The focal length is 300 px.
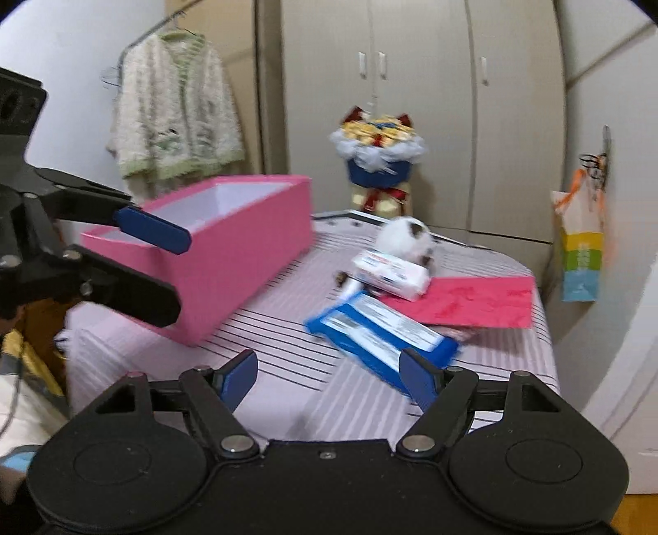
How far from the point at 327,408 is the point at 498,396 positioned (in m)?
0.161

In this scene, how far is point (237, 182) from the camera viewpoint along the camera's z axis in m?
0.505

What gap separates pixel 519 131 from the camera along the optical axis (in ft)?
2.627

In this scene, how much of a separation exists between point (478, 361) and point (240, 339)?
23.3 cm

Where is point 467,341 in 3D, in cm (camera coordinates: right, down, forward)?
(14.1, 5.6, 28.3)

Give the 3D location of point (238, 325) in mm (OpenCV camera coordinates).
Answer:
(-95, 42, 319)

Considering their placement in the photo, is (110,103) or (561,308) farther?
(110,103)

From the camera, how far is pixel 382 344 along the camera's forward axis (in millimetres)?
255

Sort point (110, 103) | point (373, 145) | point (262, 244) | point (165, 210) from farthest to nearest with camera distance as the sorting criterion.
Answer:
point (110, 103) > point (373, 145) > point (165, 210) > point (262, 244)

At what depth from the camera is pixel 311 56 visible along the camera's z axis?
3.007 feet

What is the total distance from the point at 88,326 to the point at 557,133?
1.328m

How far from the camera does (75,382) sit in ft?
0.721

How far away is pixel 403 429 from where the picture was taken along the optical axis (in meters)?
0.199

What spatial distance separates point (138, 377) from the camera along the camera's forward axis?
0.261ft

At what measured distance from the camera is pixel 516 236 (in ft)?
3.187

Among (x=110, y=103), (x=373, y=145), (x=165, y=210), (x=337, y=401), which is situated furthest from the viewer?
(x=110, y=103)

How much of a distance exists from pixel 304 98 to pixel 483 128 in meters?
0.659

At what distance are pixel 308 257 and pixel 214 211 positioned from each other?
221 mm

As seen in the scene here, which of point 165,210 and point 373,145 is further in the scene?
point 373,145

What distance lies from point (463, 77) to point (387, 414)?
106.8 cm

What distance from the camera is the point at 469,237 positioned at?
1045 millimetres

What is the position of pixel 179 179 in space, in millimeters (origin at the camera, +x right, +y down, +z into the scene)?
(-671, -483, 1222)

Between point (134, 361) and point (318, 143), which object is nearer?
point (134, 361)
